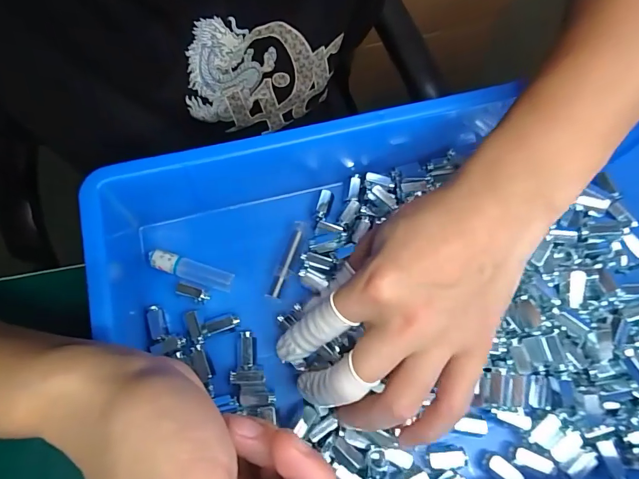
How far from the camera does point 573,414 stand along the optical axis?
9.49 inches

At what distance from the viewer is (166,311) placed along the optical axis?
25.0 centimetres

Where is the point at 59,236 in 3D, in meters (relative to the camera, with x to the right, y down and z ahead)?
(-0.318, -0.004, 0.453)

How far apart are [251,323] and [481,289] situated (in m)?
0.136

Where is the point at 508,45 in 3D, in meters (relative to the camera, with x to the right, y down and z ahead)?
(0.714, -0.742, 1.595)

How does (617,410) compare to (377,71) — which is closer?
(617,410)

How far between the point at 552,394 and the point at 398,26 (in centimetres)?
46.0

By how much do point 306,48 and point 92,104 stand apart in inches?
6.29

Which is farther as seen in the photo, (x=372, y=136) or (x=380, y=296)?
(x=372, y=136)

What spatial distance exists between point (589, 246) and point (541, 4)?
160.8cm

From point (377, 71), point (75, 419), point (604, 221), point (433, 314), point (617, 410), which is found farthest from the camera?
point (377, 71)

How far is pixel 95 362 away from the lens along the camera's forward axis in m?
0.135

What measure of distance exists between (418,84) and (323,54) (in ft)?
0.829

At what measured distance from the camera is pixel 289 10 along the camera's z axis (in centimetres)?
27.7

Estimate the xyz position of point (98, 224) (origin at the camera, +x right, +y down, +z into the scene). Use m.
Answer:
(-0.126, -0.008, 0.212)

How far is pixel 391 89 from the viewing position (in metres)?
0.756

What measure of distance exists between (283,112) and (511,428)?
289 millimetres

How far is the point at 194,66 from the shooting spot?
0.269m

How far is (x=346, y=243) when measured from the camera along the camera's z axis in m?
0.273

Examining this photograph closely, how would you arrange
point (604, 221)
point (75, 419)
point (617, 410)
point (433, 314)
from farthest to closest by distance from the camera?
point (604, 221) > point (617, 410) > point (433, 314) > point (75, 419)

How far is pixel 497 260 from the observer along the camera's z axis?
20.1cm

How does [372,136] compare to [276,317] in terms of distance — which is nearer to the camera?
[276,317]

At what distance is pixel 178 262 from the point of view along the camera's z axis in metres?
0.254
